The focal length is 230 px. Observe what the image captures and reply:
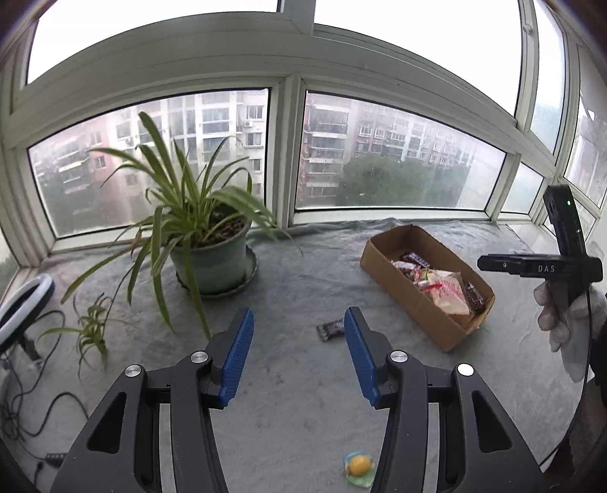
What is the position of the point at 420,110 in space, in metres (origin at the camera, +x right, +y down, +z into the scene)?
(0.283, -0.331, 0.415)

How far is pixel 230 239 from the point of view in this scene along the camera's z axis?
304 millimetres

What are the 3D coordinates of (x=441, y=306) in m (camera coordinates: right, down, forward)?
(0.244, 0.094, 0.339)

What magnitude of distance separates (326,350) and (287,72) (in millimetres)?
443

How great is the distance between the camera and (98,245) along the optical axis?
16.30 inches

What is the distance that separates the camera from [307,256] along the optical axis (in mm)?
468

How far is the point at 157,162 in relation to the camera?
0.266 meters

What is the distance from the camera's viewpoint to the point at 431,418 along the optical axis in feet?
0.730

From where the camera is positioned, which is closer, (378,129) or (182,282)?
(182,282)

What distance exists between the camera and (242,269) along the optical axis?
0.382m

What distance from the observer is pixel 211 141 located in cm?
40.5

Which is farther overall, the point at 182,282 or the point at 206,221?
the point at 182,282

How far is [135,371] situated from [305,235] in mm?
475

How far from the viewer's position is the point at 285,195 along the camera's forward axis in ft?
1.506

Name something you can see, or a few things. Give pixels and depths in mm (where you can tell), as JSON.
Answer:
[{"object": "potted spider plant", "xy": [207, 258], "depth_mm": 301}, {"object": "small dark snack packet", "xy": [331, 329], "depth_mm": 333}, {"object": "ring light", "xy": [23, 300]}, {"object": "clear wrapper", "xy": [359, 465]}, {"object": "cardboard box", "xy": [402, 292], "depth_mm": 367}]

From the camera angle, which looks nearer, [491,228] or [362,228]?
[362,228]

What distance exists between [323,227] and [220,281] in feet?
0.927

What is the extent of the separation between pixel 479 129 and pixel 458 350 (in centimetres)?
59.0
